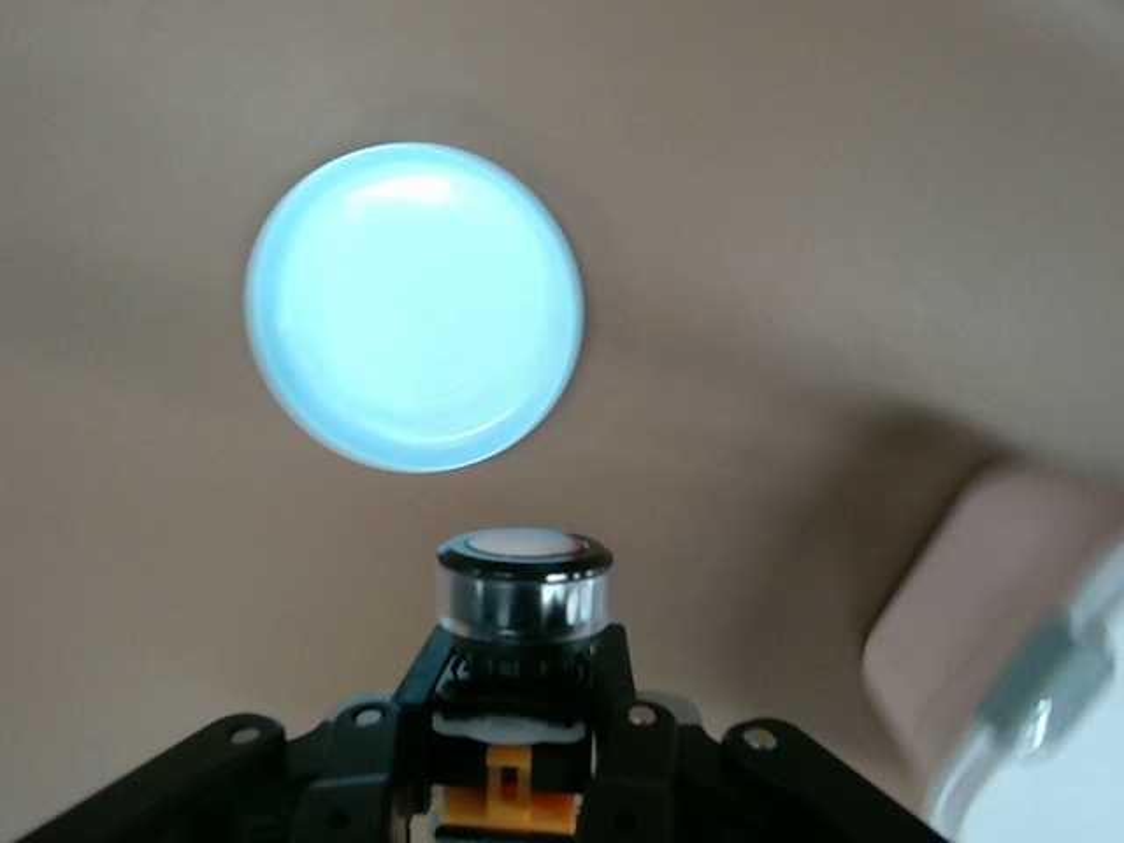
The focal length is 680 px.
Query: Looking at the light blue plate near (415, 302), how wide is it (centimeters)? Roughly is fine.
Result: My estimate is 19 cm.
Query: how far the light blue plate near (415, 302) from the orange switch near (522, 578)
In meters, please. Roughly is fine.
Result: Just about 0.30 m.
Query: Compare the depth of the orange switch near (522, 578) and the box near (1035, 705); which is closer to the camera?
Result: Should be the orange switch.
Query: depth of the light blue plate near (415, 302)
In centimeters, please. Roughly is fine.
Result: About 40 cm from the camera.
